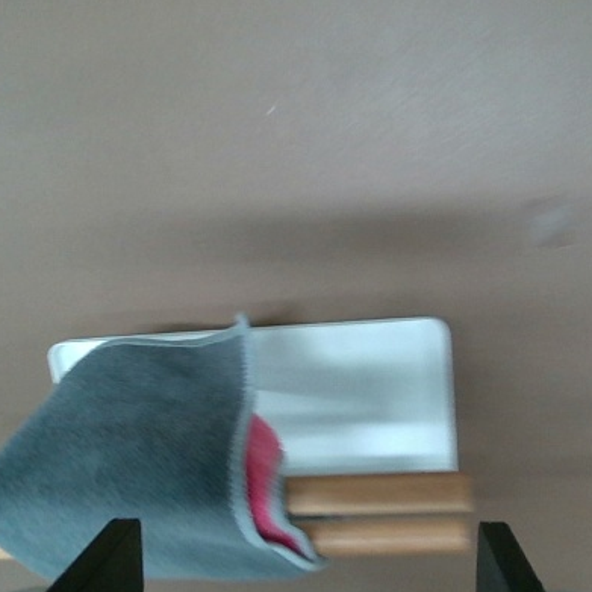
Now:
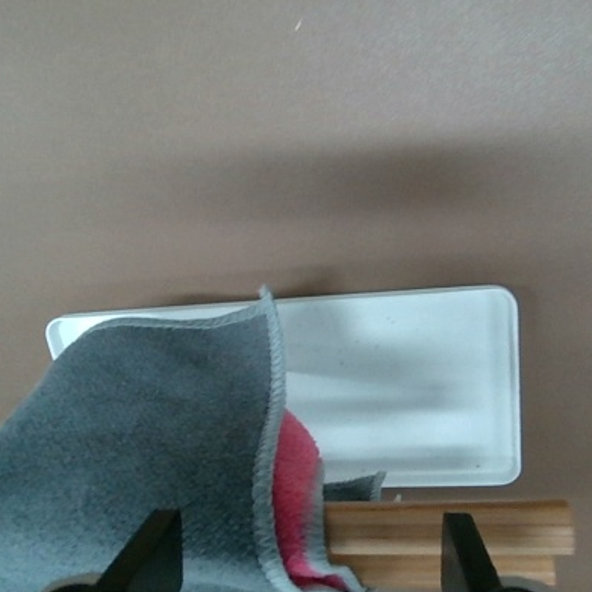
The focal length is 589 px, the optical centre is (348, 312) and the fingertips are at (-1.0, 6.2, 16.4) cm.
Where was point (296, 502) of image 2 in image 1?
[263, 472]
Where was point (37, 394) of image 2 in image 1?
[54, 396]
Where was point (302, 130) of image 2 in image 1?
[272, 191]
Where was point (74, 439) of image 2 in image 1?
[87, 429]
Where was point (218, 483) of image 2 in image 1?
[203, 457]
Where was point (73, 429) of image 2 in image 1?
[85, 421]
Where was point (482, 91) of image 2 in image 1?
[415, 163]
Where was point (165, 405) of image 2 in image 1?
[160, 404]
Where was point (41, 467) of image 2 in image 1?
[61, 449]
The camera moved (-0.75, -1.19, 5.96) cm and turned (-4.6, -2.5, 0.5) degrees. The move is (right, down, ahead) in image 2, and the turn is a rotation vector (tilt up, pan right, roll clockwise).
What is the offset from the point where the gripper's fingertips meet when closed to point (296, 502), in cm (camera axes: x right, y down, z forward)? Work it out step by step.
Same point in image 1: (263, 472)
Lens distortion: small
Without the rotation = (263, 472) rotated by (4.6, 2.5, -0.5) degrees = (292, 422)
Shift in y = 422 - 502 = -80 px
Pixels from centre = 422 - 312 = 110 px
Depth = (focal length × move down - pixels from centre × move ahead) / shift = (589 × (-1.19) - 110 × 5.96) / (-80) = (-700.91 - 655.6) / (-80) = -1356.51 / (-80) = 17.0 cm
Right of the camera = (x - centre x) × depth / focal length = (296 - 348) × 17.0 / 589 = -1.5 cm
Down from the camera = (y - centre y) × depth / focal length = (502 - 312) × 17.0 / 589 = 5.5 cm
From the fingertips = (right, down, depth) - fingertips = (-1.5, 5.5, 17.0) - (-1.0, 6.2, 16.4) = (-0.5, -0.7, 0.6) cm
Is that point where the fingertips would close? maybe
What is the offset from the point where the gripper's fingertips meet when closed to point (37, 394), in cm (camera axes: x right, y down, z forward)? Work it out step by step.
Same point in image 1: (54, 396)
Lens distortion: small
Without the rotation = (54, 396) rotated by (4.6, 2.5, -0.5) degrees = (88, 349)
Shift in x = 88 - 37 = 51 px
Pixels from centre = 88 - 348 = -260 px
Depth = (focal length × move right - pixels from centre × move ahead) / shift = (589 × (-0.75) - (-260) × 5.96) / 51 = (-441.75 - (-1549.6)) / 51 = 1107.85 / 51 = 21.7 cm
Right of the camera = (x - centre x) × depth / focal length = (37 - 348) × 21.7 / 589 = -11.5 cm
Down from the camera = (y - centre y) × depth / focal length = (394 - 312) × 21.7 / 589 = 3.0 cm
From the fingertips = (right, down, depth) - fingertips = (-11.5, 3.0, 21.7) - (-1.0, 6.2, 16.4) = (-10.5, -3.2, 5.3) cm
Is that point where the fingertips would close? no
